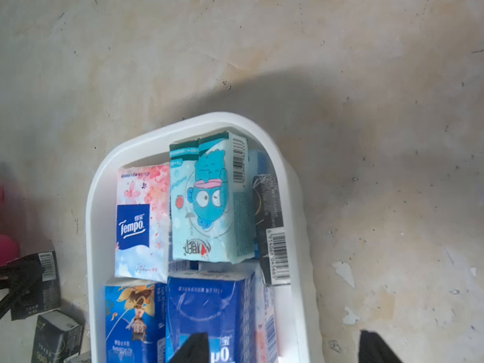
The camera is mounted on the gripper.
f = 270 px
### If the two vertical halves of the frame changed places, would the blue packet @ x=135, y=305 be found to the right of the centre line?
Yes.

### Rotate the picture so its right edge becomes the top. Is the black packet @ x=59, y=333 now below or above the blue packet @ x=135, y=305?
Below.

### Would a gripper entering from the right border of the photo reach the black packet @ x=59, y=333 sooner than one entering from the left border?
No.

